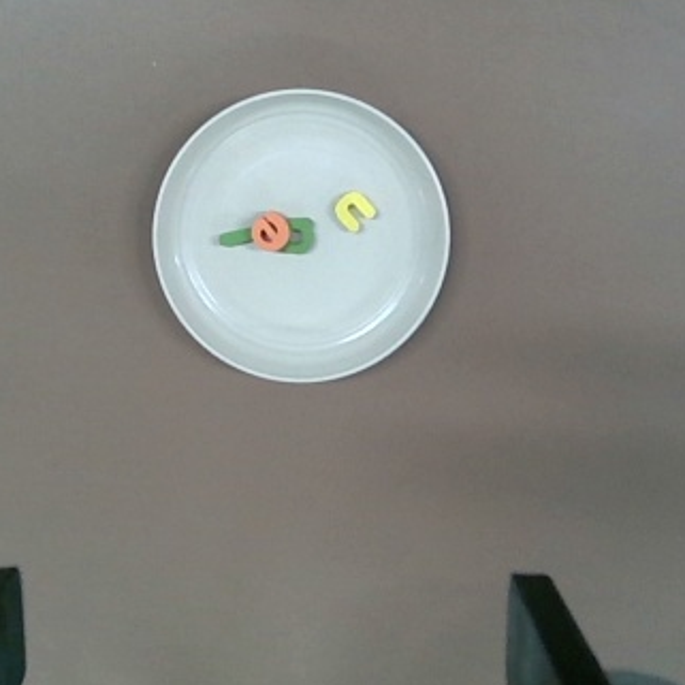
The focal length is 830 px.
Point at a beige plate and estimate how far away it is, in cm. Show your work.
Pixel: (280, 321)
Edges: (152, 236), (449, 236)
Apparent size = 449 − 152 = 297 px
Actual size ≈ 20.0 cm
Distance from the camera = focal length × actual size / apparent size = 830 × 20.0 / 297 = 55.9 cm
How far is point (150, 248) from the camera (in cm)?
58.3
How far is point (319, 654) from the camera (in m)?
0.64
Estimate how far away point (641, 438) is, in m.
0.60
